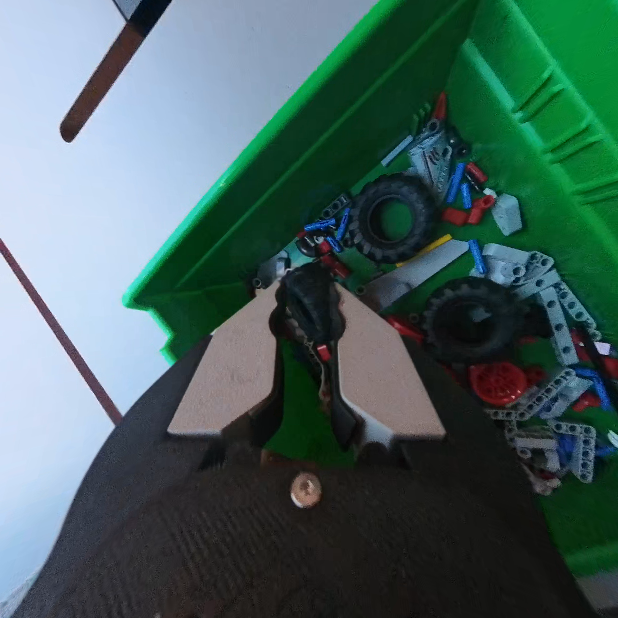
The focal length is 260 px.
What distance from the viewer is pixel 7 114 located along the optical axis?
260 millimetres

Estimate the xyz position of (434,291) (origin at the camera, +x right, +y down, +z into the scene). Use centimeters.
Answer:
(8.5, -1.2, 17.6)

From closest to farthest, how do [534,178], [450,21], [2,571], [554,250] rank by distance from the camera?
[450,21] → [534,178] → [554,250] → [2,571]

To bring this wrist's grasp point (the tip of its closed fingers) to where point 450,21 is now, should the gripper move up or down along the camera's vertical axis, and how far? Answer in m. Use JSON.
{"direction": "up", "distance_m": 0.099}

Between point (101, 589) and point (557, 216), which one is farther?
point (557, 216)

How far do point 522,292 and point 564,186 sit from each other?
6.8cm

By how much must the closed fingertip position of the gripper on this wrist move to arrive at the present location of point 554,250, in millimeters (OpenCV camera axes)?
(148, -20, 3)

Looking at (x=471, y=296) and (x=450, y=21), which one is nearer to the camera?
(x=450, y=21)

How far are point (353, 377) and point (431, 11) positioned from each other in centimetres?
13.3

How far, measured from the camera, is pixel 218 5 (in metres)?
0.190

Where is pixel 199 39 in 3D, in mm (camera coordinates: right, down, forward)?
(-84, -206, 198)

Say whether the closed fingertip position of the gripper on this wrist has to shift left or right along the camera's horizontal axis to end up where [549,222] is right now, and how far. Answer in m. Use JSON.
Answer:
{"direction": "right", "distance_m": 0.134}

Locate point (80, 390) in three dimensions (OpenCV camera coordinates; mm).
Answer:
(-279, 99, 317)

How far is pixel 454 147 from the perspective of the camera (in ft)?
0.528

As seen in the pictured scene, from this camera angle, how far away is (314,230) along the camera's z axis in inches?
7.76

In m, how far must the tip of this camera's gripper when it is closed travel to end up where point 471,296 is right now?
0.098

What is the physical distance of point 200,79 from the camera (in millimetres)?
205

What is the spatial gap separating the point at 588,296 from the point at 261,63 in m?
0.269

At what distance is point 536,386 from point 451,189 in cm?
14.6

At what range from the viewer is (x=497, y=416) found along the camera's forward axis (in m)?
0.187

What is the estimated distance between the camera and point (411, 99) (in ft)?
0.444

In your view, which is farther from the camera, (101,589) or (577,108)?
(577,108)

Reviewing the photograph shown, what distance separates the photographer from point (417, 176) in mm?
170

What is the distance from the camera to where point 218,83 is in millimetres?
202

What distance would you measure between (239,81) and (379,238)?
0.536ft

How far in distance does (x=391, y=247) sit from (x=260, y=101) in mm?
150

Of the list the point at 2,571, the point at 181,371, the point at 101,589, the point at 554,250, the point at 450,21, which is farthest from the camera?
the point at 2,571
